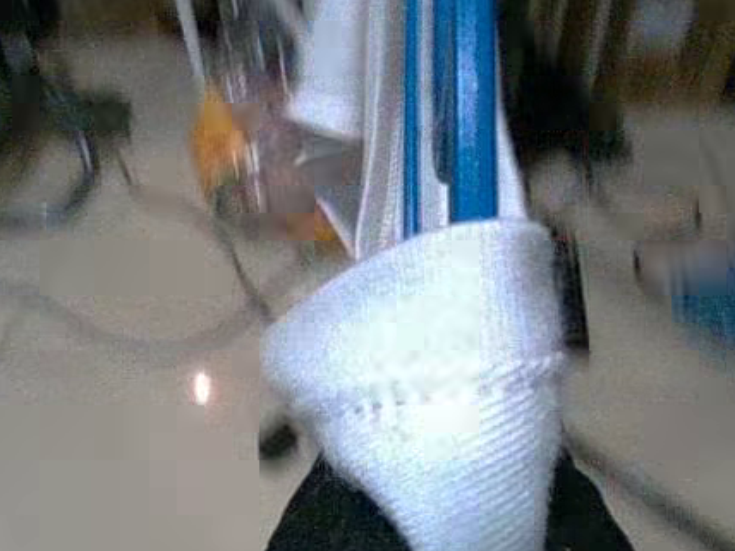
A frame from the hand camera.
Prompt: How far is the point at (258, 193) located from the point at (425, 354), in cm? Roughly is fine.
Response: The distance is about 108 cm.

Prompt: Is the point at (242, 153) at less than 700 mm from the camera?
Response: No

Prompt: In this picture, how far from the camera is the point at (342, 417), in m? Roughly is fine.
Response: Depth: 0.06 m.

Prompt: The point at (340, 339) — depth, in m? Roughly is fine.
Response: It's about 0.07 m away.

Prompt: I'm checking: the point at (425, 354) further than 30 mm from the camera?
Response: Yes

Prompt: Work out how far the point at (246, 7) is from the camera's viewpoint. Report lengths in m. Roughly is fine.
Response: Around 1.24 m.

